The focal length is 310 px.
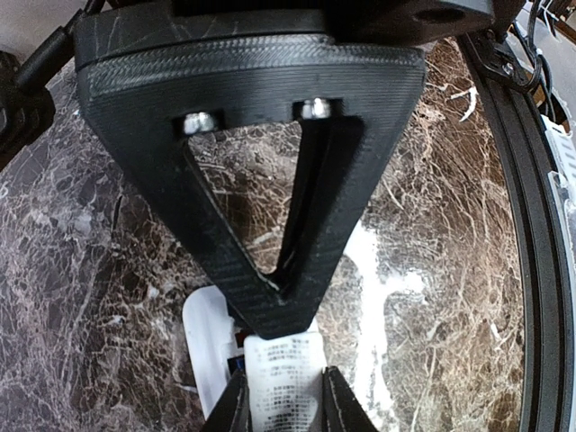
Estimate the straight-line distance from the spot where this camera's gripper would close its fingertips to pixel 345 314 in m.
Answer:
0.046

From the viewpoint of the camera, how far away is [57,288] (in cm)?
11.7

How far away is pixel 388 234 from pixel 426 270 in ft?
0.088

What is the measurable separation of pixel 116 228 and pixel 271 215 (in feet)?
0.243

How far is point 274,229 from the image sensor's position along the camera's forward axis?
14.0cm

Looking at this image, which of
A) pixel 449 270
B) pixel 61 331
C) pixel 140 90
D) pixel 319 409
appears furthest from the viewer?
pixel 449 270

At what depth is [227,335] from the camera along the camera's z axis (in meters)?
0.101

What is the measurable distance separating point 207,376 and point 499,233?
174 millimetres

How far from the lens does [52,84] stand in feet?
0.539

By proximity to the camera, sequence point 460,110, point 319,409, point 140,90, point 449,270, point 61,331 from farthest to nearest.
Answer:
1. point 460,110
2. point 449,270
3. point 61,331
4. point 319,409
5. point 140,90

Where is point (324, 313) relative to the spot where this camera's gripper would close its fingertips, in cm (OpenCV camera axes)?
(1.6, -1.3, 3.5)

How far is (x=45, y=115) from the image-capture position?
0.210ft

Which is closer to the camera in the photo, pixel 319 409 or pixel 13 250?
pixel 319 409

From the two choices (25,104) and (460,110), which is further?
(460,110)

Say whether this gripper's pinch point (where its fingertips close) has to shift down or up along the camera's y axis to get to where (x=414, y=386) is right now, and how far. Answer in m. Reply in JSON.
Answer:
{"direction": "down", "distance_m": 0.023}

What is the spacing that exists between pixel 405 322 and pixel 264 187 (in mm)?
93

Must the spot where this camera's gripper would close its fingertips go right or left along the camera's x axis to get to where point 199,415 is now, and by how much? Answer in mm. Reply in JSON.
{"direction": "left", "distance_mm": 35}

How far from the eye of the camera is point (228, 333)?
0.334 ft

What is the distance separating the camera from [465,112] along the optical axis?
18.9 cm

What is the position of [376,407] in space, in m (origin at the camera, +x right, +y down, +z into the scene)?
(0.042, 0.083, 0.113)

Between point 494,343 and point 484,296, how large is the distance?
0.088 feet

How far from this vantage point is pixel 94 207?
134 millimetres

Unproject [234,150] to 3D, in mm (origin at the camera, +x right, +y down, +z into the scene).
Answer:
(-23, -34, 154)

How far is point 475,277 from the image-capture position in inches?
5.55

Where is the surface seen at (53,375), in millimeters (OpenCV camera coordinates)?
(-103, 72, 101)
